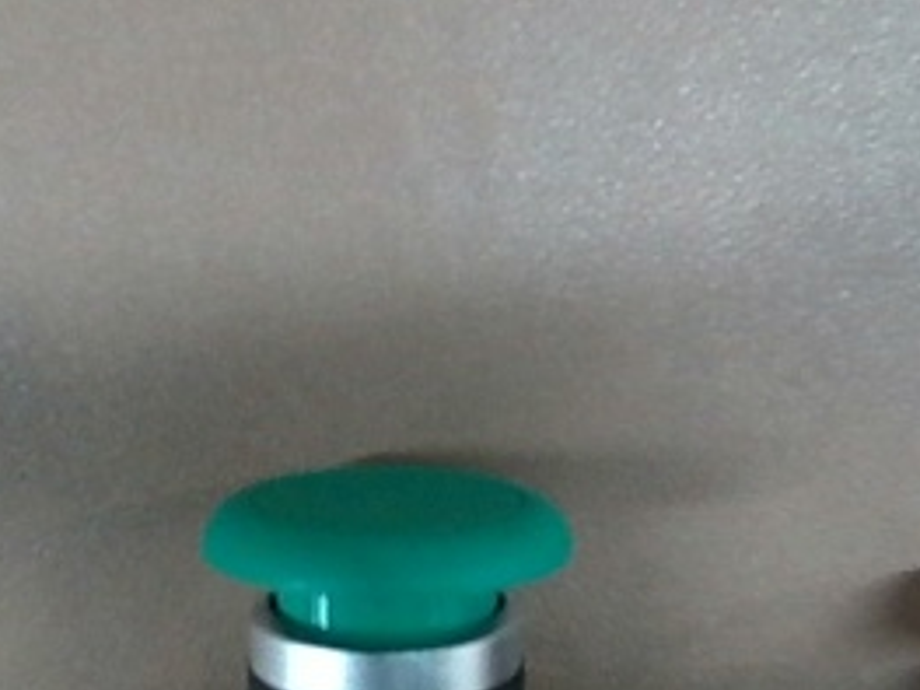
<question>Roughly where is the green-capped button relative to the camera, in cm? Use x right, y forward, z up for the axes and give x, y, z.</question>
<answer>[-1.1, 13.2, -2.3]</answer>
